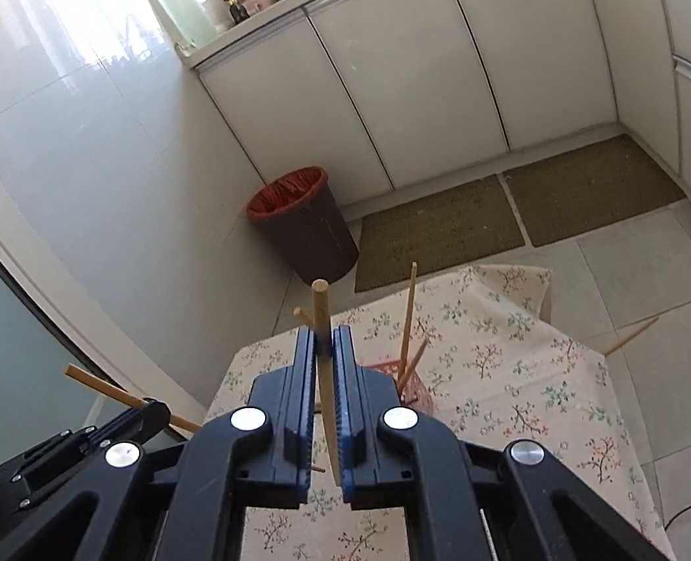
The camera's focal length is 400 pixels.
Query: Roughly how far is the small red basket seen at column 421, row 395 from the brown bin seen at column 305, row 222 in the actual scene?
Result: About 731 millimeters
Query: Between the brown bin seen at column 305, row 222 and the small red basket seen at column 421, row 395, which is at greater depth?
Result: The brown bin
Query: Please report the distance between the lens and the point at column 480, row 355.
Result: About 534 millimeters
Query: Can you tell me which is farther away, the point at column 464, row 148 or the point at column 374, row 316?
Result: The point at column 464, row 148
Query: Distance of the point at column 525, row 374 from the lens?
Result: About 478 millimeters
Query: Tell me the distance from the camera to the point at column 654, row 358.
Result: About 610 millimeters
